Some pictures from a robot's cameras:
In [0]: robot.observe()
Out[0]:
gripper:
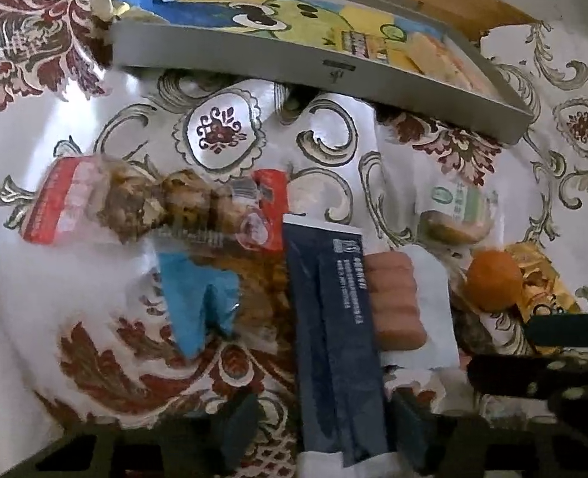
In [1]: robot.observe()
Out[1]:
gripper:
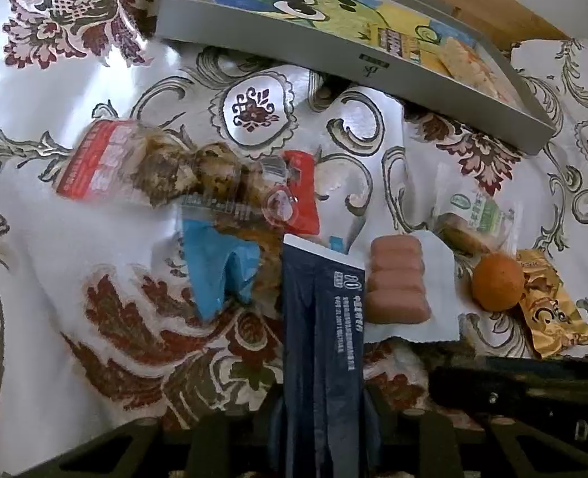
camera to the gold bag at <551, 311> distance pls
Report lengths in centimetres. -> 23.5 centimeters
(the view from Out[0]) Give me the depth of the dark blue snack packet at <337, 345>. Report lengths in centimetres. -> 16.4 centimeters
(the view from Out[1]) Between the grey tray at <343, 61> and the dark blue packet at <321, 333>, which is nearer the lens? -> the dark blue packet
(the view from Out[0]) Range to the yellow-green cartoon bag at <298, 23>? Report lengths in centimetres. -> 39.6 centimeters
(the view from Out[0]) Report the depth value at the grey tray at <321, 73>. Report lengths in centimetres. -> 28.4 centimeters
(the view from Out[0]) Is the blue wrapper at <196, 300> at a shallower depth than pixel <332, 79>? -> yes
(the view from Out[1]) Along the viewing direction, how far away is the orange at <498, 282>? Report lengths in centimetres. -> 23.3 centimeters
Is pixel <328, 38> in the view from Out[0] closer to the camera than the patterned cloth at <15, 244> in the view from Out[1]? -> no
